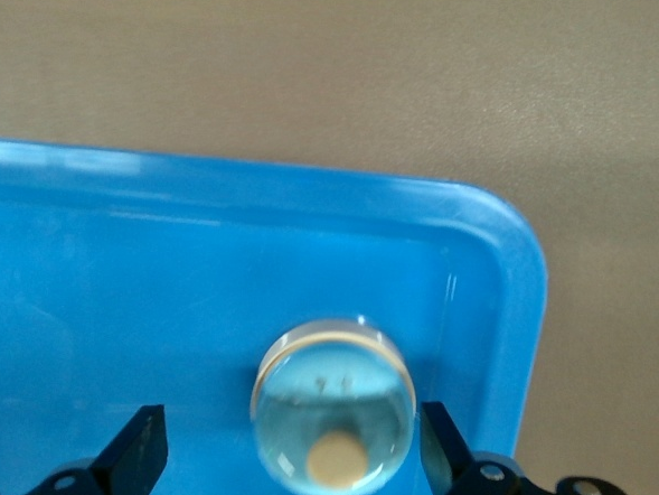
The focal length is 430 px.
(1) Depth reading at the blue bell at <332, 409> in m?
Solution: The distance between the lens and the blue bell at <332, 409> is 0.141 meters.
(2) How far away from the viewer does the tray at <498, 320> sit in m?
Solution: From where the picture was taken, the tray at <498, 320> is about 0.144 meters away.
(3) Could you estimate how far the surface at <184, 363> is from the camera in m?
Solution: The distance from the camera to the surface at <184, 363> is 0.177 meters.
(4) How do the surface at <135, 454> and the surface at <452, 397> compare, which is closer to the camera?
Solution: Of the surface at <135, 454> and the surface at <452, 397>, nearest the camera position is the surface at <135, 454>.
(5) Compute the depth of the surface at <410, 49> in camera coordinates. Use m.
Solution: The z-distance from the camera to the surface at <410, 49> is 0.157 meters.
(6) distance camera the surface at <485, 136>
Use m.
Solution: Measured from the camera, the surface at <485, 136> is 0.163 meters away.
